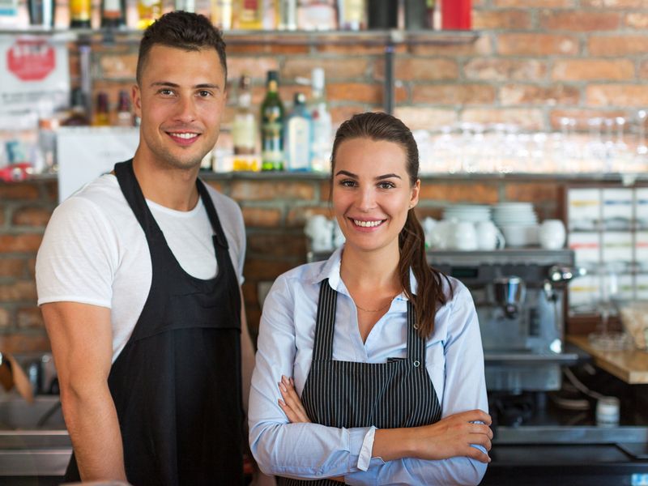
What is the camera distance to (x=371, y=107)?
9.30 ft

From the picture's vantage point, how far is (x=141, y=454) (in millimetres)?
1664

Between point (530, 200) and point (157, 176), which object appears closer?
point (157, 176)

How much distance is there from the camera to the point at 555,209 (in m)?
2.87

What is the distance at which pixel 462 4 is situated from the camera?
8.60 ft

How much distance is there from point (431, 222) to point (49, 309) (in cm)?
138

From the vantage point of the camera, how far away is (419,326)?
156 centimetres

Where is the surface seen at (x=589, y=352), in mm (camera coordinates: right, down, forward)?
(880, 364, 2490)

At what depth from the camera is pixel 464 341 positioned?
5.10 feet

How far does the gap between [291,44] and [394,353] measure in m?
1.60

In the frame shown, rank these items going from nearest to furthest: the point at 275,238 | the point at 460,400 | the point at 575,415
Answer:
the point at 460,400 → the point at 575,415 → the point at 275,238

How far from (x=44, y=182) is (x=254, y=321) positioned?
95 cm

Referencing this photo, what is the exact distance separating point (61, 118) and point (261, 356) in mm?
1620

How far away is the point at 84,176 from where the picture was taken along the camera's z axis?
264 centimetres

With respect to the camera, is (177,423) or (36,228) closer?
(177,423)

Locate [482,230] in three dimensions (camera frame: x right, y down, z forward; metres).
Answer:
(0.52, -0.04, 2.48)

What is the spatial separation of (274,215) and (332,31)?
705 mm

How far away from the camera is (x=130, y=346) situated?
1637mm

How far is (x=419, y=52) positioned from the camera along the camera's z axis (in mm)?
2834

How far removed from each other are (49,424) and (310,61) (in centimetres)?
158

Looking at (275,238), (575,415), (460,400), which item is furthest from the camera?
(275,238)

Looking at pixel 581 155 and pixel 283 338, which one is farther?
pixel 581 155

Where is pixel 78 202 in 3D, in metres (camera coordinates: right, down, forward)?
(-0.52, -0.09, 1.59)
